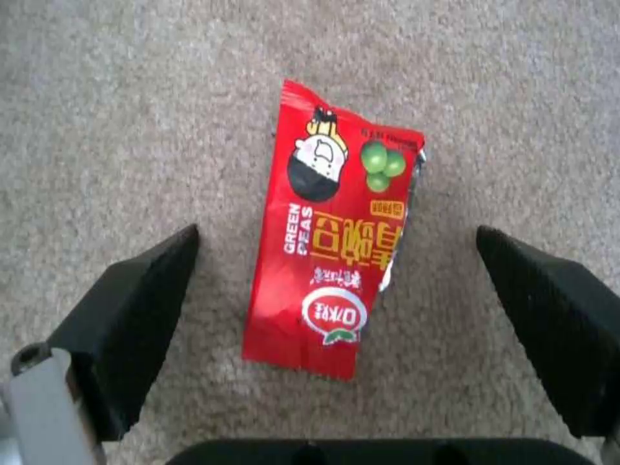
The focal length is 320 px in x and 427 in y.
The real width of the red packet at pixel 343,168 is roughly 2 in.
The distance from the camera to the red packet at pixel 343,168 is 4 in.
